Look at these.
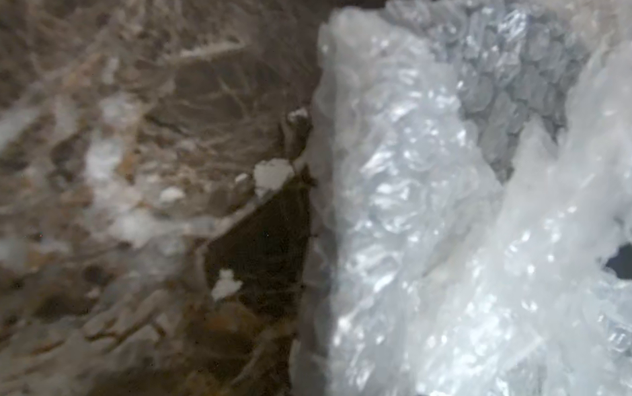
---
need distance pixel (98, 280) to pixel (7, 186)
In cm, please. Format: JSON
{"result_cm": 1.9}
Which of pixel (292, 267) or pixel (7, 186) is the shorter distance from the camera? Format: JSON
{"result": "pixel (7, 186)"}
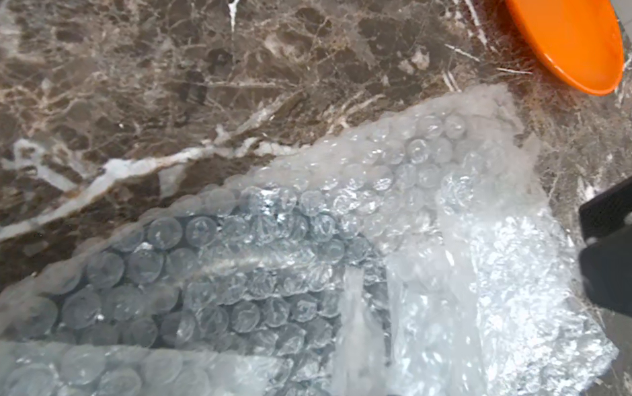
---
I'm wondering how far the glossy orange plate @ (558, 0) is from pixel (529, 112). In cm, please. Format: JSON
{"result_cm": 11.6}
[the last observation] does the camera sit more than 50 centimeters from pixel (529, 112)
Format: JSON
{"result": false}
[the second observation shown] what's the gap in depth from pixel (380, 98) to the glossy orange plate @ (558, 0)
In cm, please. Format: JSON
{"result_cm": 10.9}
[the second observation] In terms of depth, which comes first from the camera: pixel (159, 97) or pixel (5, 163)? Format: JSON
{"result": "pixel (5, 163)"}
